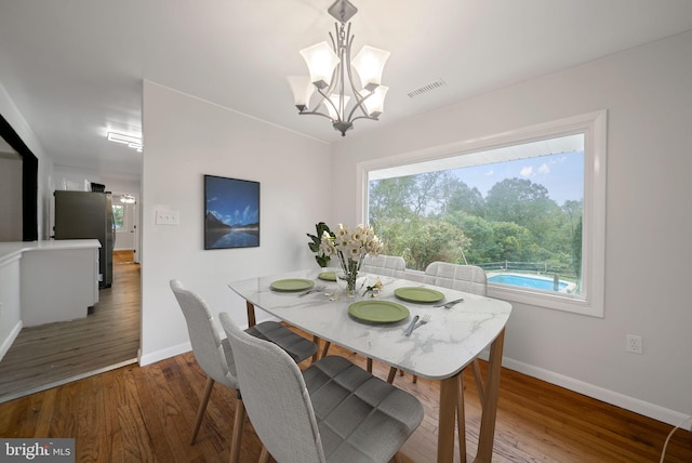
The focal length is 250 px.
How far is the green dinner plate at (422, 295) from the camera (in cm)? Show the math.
Edges: (394, 293), (444, 296)
True size ≈ 30.1 cm
Size in pixels = √((444 - 394)² + (296 - 293)²) = 50 px
Depth = focal length · true size / size in pixels = 250 · 30.1 / 50 = 150.5 cm
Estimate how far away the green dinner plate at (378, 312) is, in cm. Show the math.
Edges: (348, 312), (409, 312)
True size ≈ 29.7 cm
Size in pixels = 409 - 348 = 61 px
Depth = focal length · true size / size in pixels = 250 · 29.7 / 61 = 121.7 cm
